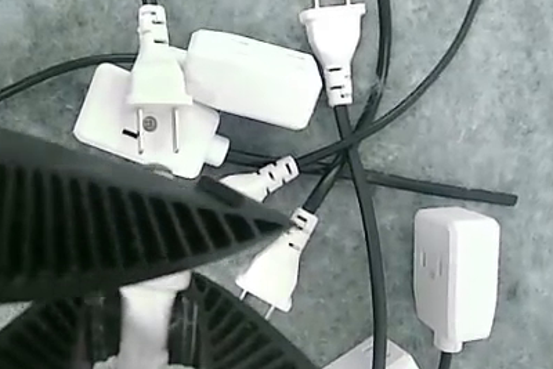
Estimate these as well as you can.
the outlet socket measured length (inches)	2.3
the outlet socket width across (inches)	1.3
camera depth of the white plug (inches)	5.0
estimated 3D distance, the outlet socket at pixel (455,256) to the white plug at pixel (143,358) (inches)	6.0
